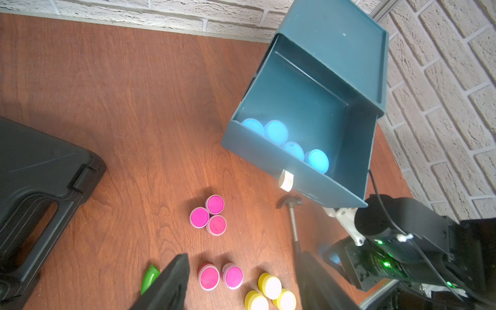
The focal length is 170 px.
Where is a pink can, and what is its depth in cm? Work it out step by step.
Pixel: (199, 217)
Edges: (191, 212), (207, 223)
Apparent size = sqrt((207 - 191)^2 + (223 - 212)^2) = 19 px
Actual size ≈ 3.4 cm
Distance = focal length * actual size / apparent size = 170 * 3.4 / 19 = 30.4 cm
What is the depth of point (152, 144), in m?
0.343
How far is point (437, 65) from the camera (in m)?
0.497
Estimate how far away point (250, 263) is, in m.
0.338
